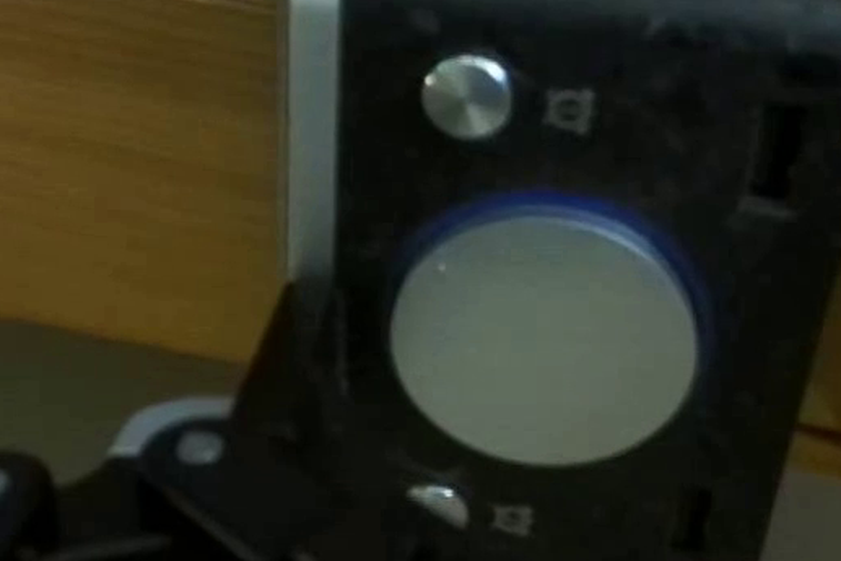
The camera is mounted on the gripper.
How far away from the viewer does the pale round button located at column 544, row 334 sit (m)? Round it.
0.15
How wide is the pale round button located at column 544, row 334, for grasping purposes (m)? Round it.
0.04
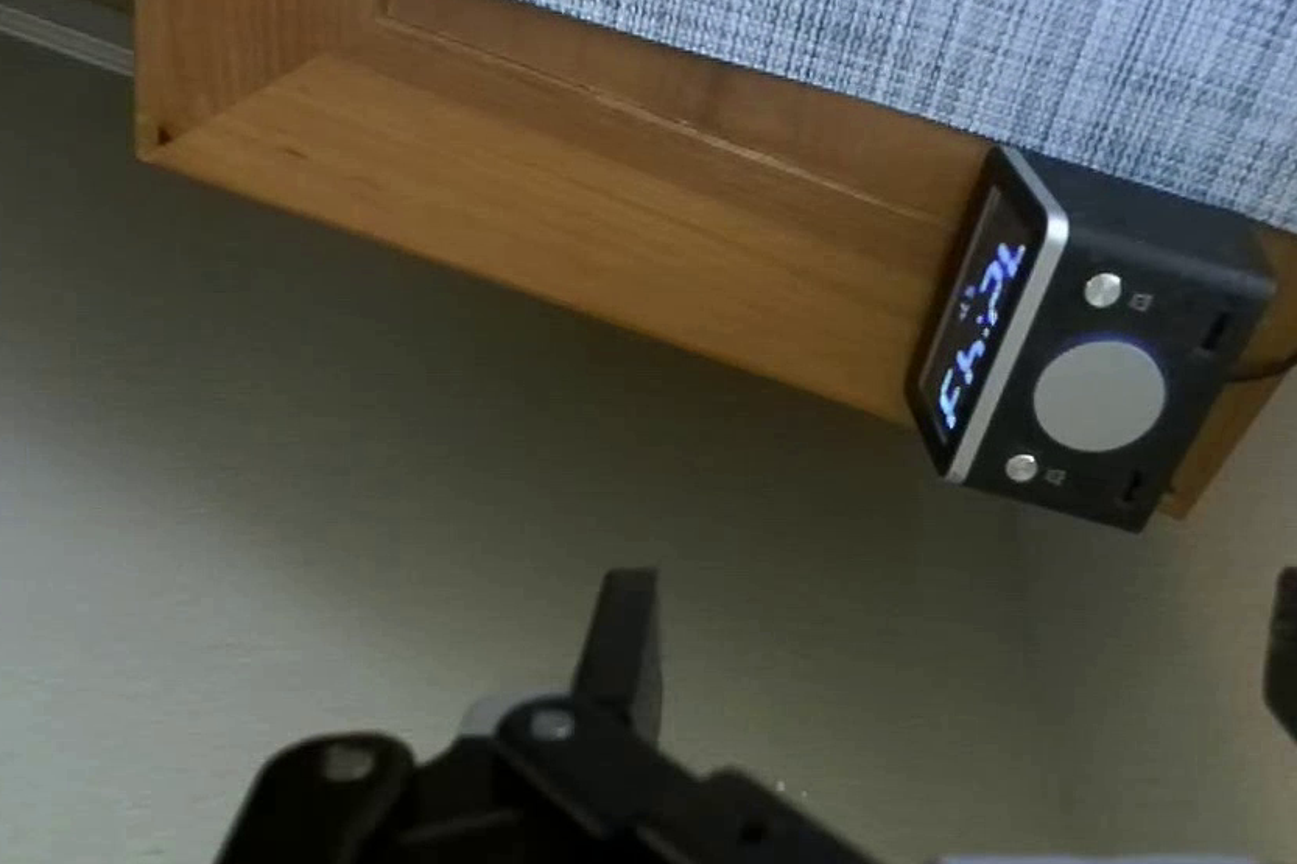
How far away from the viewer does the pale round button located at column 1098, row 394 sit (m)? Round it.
0.34
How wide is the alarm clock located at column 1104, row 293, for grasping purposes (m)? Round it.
0.09
